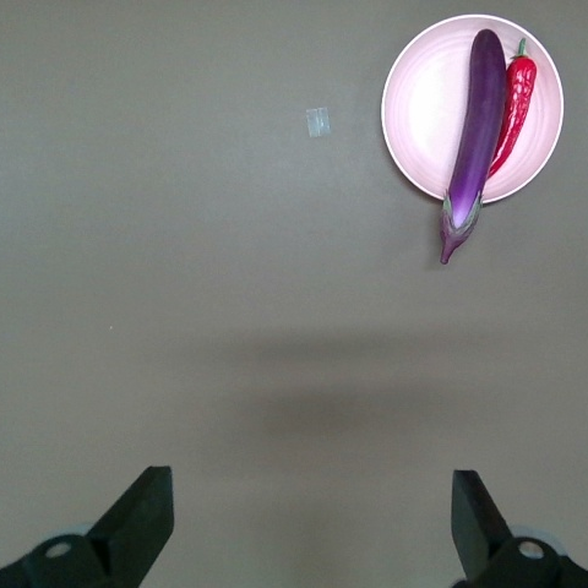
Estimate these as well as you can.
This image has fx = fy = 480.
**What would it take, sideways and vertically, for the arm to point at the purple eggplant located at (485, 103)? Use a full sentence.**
For a straight-on approach to the purple eggplant located at (485, 103), shift the end effector 0.155 meters to the right and 0.235 meters up.

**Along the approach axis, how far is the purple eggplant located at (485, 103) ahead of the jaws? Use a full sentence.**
For the fingertips to be even with the purple eggplant located at (485, 103), the arm must advance 0.345 meters.

